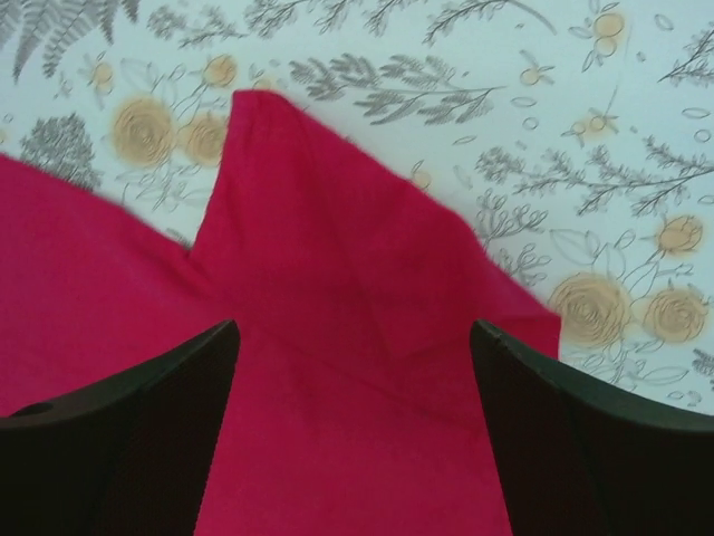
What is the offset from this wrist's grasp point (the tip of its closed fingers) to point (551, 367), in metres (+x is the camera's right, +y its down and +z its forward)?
(0.046, 0.003, -0.050)

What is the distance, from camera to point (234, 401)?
252 millimetres

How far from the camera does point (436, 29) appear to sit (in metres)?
0.221

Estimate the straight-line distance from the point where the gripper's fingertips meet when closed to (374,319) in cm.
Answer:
8.8

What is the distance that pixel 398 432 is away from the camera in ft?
0.783

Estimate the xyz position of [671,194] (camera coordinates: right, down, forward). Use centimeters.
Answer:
(15.2, -3.8, 21.0)

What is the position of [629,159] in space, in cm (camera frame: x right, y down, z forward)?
(13.3, -5.5, 21.1)

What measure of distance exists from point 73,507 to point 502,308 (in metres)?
0.196

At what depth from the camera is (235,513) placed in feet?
0.846

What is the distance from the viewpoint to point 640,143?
21.0 cm

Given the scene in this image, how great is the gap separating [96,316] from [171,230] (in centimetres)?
7.2

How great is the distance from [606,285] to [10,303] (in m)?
0.345

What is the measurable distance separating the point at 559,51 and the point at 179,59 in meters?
0.202

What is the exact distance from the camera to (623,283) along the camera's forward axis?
0.709 feet

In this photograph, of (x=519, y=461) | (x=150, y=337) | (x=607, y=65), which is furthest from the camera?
(x=150, y=337)

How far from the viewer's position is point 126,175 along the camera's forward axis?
253 millimetres

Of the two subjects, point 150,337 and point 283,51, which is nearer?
point 283,51

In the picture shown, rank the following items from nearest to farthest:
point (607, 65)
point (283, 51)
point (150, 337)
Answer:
point (607, 65), point (283, 51), point (150, 337)

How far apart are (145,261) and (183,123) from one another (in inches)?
3.23

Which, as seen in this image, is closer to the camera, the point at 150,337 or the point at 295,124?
the point at 295,124

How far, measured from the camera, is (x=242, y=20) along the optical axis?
23.6 centimetres

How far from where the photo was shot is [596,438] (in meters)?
0.071

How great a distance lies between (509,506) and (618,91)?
198mm

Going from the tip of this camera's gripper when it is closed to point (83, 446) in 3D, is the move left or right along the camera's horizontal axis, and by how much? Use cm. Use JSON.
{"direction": "left", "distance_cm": 4.1}

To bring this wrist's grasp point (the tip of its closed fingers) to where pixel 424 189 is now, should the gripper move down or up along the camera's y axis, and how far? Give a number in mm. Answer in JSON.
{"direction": "up", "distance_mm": 63}

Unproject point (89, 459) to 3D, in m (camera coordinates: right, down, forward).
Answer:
(-0.042, 0.029, 0.068)

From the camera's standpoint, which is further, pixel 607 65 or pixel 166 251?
pixel 166 251
